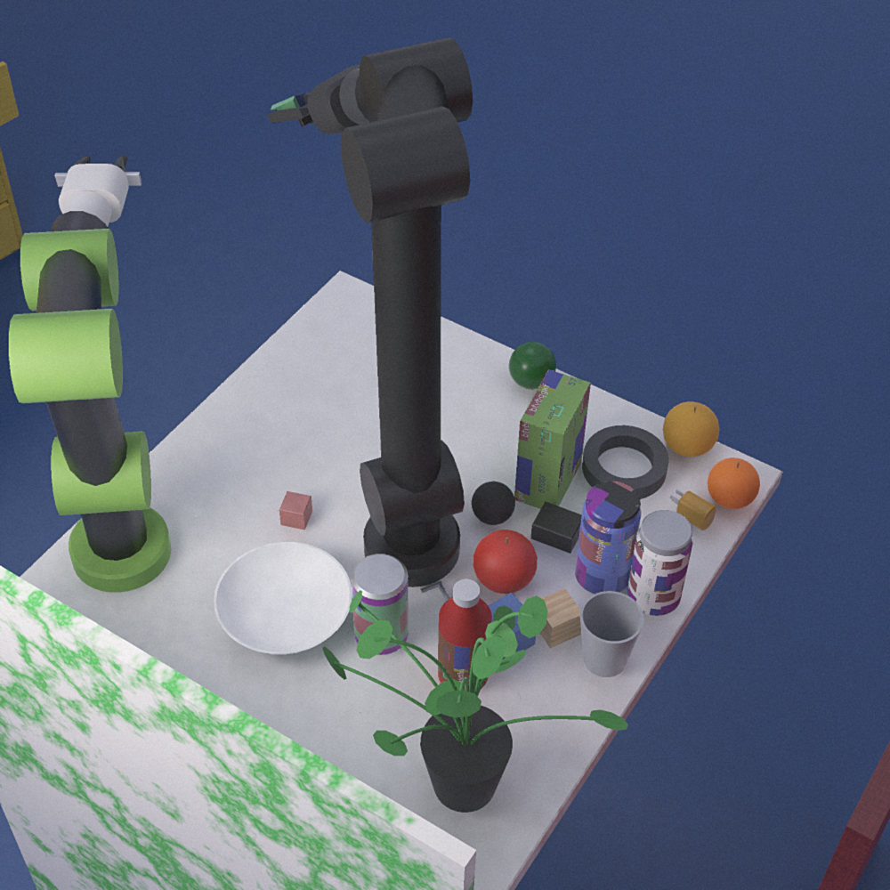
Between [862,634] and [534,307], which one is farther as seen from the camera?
[534,307]

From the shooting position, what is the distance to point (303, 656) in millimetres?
1810

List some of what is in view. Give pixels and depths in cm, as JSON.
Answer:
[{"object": "jar", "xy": [660, 562], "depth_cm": 176.9}, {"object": "bottle", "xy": [461, 629], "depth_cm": 168.5}]

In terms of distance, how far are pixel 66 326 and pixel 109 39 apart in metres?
2.64

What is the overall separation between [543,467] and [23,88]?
245.2 centimetres

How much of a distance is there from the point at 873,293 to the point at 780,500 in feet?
2.21

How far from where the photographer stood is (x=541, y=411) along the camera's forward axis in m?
1.87

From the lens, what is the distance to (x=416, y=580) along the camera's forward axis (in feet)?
6.12

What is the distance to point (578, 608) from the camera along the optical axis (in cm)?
180.9

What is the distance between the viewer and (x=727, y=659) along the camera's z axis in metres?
2.70

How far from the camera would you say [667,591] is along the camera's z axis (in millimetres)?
1813

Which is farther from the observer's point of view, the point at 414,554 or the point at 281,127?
the point at 281,127

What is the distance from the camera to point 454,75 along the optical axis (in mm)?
1652

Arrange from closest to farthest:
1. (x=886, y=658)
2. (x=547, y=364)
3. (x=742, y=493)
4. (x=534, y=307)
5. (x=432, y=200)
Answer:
(x=432, y=200)
(x=742, y=493)
(x=547, y=364)
(x=886, y=658)
(x=534, y=307)

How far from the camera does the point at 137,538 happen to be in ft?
6.08

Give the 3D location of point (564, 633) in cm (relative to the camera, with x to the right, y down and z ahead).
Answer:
(14.5, 22.7, 181.4)

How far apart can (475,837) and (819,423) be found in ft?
5.51

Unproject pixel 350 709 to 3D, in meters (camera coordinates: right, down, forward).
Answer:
(-0.111, 0.311, 1.761)
